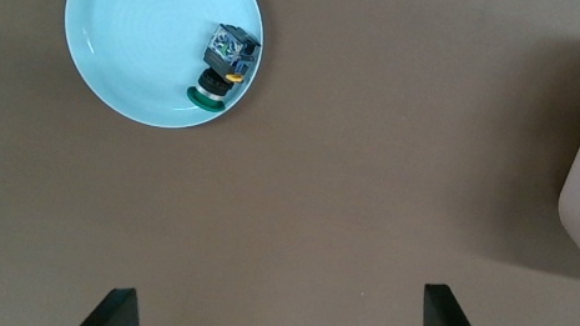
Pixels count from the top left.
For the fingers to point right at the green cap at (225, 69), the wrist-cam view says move up.
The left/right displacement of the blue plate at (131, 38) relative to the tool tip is one hundred sixty-eight millimetres to the left.
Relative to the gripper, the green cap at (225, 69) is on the left.
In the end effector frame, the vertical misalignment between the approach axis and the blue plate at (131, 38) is one hundred six millimetres up.
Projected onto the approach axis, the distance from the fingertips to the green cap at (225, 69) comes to two hundred eighty-five millimetres.
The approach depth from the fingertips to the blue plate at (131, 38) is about three hundred fourteen millimetres.
